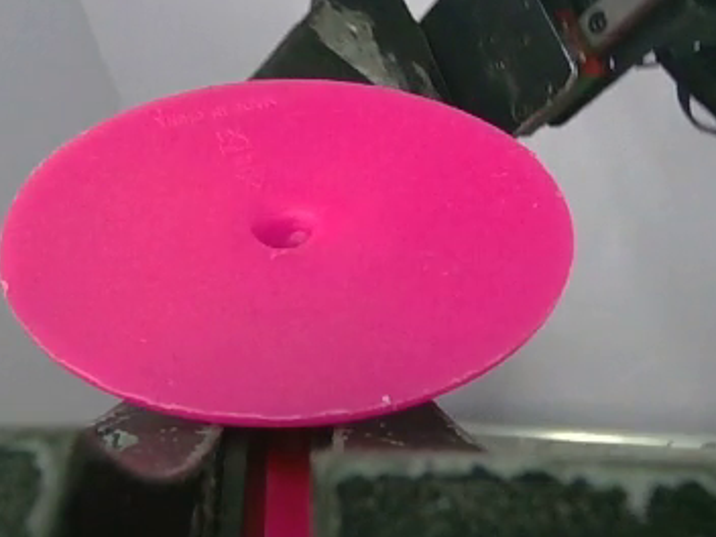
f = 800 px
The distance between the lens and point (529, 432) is 0.90 m.
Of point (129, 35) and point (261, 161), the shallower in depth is point (261, 161).
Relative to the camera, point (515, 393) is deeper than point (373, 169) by 0.80 m.
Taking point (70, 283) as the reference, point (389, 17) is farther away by 0.12 m.
